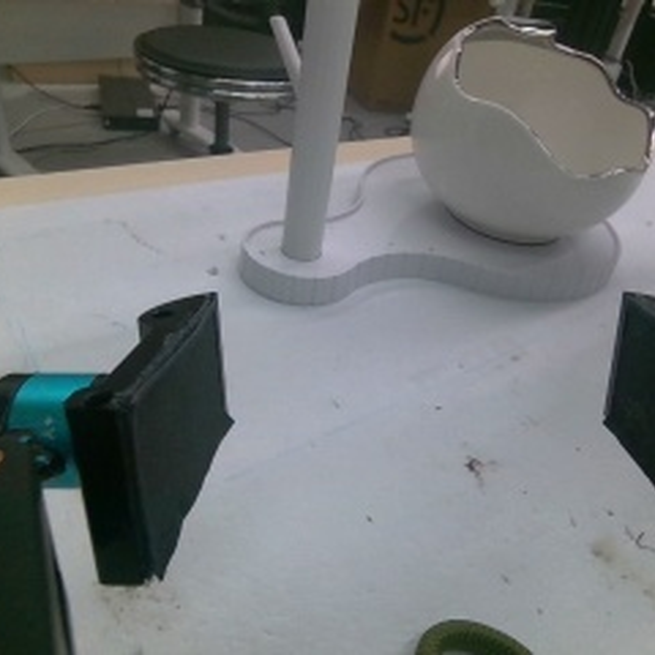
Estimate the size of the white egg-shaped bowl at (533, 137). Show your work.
Actual size ≈ 12.4 cm
Edges: (439, 56), (607, 215)
Apparent size = √((607 − 439)² + (215 − 56)²) = 231 px
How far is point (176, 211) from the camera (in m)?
0.333
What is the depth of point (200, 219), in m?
0.331
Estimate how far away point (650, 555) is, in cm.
20.3
